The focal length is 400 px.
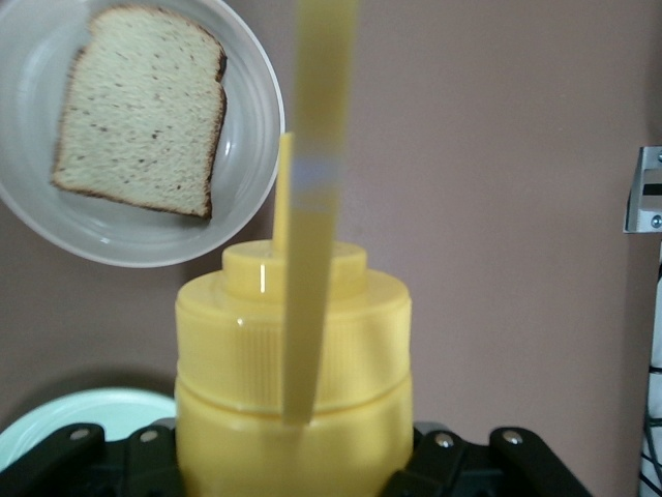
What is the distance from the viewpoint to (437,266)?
1.151 feet

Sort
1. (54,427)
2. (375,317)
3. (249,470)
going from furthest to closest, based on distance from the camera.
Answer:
(54,427) → (375,317) → (249,470)

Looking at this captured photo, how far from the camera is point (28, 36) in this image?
0.26m

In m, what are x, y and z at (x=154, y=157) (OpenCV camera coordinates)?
(-0.127, -0.066, 0.283)

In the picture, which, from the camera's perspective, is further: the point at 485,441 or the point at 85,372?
the point at 485,441

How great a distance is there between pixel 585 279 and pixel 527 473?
350 millimetres

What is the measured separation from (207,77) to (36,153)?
0.13m

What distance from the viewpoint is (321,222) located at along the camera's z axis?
103 mm

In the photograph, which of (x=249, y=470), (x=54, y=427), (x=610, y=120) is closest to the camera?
(x=249, y=470)

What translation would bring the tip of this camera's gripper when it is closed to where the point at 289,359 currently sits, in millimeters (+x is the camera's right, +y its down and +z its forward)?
(1, -35, -73)

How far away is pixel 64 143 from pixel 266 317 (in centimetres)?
26.4

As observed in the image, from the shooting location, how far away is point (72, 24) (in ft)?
0.87

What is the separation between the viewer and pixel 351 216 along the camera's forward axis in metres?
0.33

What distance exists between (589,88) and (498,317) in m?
0.22

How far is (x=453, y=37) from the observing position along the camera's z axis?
0.33 meters

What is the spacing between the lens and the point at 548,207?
1.187ft

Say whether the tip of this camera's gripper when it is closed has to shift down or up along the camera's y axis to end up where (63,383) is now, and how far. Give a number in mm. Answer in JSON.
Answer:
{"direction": "down", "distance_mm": 43}

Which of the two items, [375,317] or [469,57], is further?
[469,57]

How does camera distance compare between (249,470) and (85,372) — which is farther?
(85,372)

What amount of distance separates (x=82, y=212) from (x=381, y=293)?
224 mm

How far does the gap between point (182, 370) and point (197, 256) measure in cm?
20.4

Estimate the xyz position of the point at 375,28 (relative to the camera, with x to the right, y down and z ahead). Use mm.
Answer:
(33, -175, 313)

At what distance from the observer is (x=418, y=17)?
318 millimetres

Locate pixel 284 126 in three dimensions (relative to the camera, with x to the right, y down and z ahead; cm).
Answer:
(-3.8, -9.6, 31.1)

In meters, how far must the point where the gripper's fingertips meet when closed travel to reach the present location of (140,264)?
0.18

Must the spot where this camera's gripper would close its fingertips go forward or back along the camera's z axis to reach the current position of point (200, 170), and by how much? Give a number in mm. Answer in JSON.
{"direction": "forward", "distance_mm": 125}

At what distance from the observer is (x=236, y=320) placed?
8.8 cm
